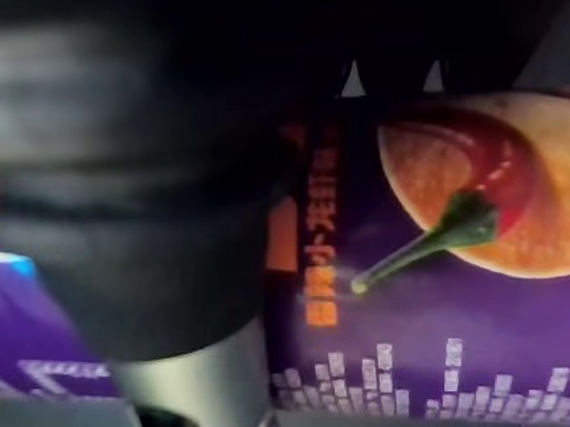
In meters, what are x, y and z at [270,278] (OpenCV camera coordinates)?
(-0.003, 0.011, 0.070)

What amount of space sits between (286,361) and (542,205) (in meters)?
0.053

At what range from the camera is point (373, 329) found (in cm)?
6.8

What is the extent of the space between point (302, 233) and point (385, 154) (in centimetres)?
2.1

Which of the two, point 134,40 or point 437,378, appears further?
point 437,378

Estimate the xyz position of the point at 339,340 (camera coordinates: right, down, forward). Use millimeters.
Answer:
(10, 23, 69)

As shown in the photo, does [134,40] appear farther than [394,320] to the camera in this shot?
No

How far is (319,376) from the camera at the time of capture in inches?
2.84

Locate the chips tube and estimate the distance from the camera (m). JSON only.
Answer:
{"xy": [511, 218], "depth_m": 0.064}

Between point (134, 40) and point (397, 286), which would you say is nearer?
point (134, 40)

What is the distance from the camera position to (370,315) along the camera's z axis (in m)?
0.067

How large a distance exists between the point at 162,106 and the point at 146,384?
0.142 ft

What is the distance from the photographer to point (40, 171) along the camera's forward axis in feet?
0.168

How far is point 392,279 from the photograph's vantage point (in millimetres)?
66

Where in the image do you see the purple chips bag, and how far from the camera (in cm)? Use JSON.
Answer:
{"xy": [511, 324], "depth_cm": 6.4}

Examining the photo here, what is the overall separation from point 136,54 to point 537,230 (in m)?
0.063

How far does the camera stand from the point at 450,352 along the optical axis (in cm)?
6.6

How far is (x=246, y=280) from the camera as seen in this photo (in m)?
0.061

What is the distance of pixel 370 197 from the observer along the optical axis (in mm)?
70
